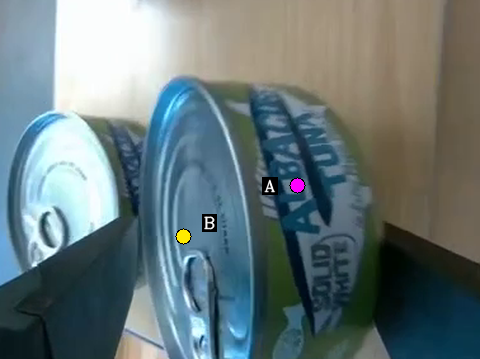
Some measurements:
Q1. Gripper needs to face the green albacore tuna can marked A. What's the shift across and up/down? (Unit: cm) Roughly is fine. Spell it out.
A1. right: one centimetre and up: two centimetres

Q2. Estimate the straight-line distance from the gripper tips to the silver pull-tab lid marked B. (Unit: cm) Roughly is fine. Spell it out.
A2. two centimetres

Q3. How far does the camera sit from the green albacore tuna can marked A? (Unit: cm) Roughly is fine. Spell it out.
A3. eight centimetres

